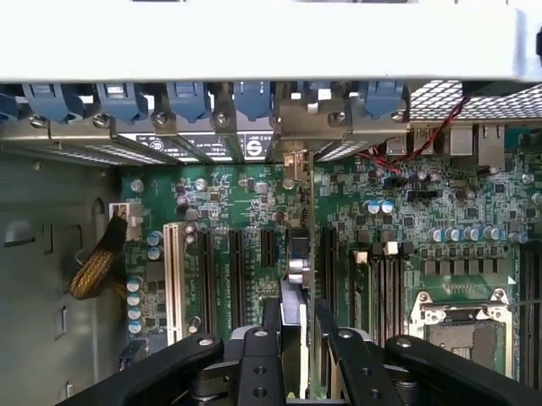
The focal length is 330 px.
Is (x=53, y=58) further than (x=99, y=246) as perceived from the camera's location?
No

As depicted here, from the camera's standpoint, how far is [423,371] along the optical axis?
9.2cm

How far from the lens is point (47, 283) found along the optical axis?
153mm

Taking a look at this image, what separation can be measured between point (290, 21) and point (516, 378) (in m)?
0.289

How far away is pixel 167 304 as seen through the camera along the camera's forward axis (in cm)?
21.1

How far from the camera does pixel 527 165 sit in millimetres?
233

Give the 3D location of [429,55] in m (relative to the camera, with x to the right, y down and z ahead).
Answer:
(0.036, -0.034, 0.074)

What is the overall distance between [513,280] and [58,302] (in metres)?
0.286

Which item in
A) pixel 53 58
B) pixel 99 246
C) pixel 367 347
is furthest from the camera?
pixel 99 246

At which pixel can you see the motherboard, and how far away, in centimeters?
[398, 211], 22.9 centimeters

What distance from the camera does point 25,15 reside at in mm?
68

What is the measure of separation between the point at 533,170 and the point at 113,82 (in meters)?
0.273

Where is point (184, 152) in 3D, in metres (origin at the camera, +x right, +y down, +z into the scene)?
(-0.043, -0.027, 0.165)

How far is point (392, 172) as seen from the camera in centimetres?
22.6

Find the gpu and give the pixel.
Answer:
[295, 279]

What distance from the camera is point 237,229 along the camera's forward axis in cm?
21.4

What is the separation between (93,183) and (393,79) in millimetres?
182

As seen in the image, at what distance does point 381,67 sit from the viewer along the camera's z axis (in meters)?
0.073

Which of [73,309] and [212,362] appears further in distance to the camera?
[73,309]
